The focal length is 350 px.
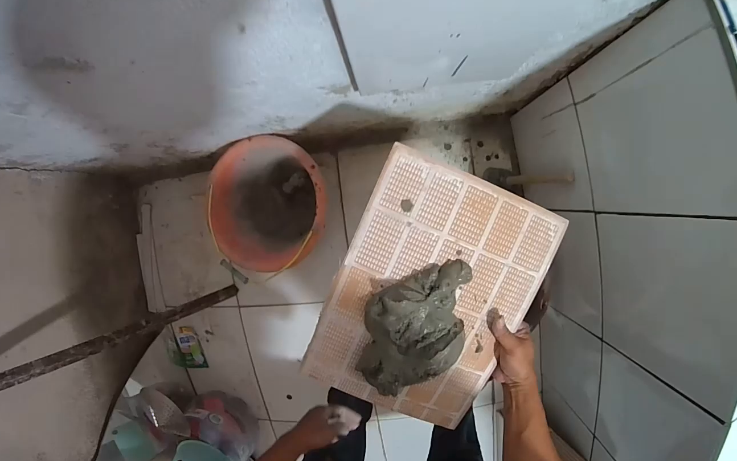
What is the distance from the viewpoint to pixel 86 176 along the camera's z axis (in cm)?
73.0

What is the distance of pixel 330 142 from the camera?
2.858 ft

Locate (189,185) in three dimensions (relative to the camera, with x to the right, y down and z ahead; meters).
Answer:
(-0.539, -0.122, 0.950)

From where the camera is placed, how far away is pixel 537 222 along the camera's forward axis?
409mm

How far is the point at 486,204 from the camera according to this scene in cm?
41.5

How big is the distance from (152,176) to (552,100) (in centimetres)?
109.3

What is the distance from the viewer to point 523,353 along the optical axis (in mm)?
410

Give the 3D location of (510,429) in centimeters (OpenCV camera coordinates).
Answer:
(18.6, 27.9, 39.7)

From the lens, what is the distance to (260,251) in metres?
0.872

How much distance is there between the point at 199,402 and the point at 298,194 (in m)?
0.731

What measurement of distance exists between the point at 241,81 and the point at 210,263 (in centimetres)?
71.1

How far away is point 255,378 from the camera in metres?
0.997

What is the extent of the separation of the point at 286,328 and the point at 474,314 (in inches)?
26.68

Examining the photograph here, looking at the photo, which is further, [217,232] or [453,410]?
[217,232]

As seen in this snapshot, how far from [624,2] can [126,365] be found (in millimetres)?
1216

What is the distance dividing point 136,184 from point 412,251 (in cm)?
94.9

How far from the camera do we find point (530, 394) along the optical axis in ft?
1.330

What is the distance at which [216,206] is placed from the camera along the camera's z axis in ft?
2.537

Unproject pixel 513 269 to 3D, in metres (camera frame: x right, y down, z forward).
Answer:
(0.184, 0.053, 0.422)
